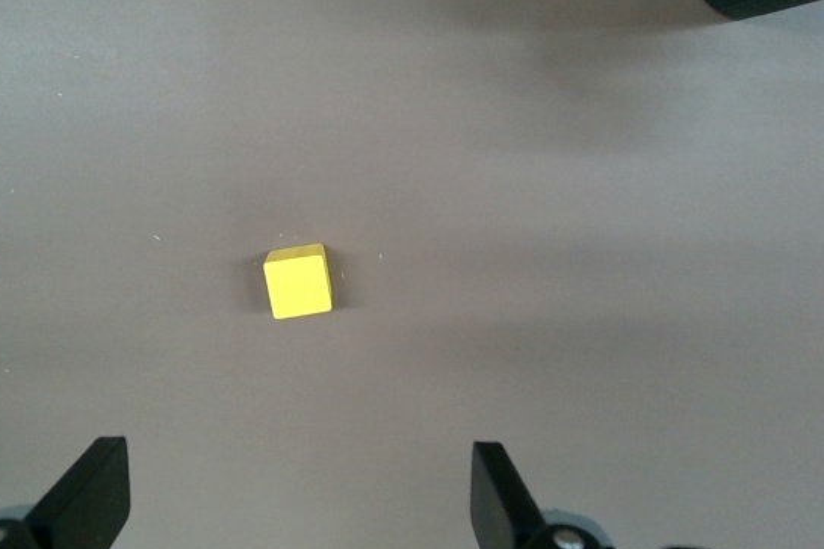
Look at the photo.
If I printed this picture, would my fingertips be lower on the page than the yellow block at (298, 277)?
yep
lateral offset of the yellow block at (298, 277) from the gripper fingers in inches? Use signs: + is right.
-0.9
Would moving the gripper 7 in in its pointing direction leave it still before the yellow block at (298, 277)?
yep
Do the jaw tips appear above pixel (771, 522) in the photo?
yep
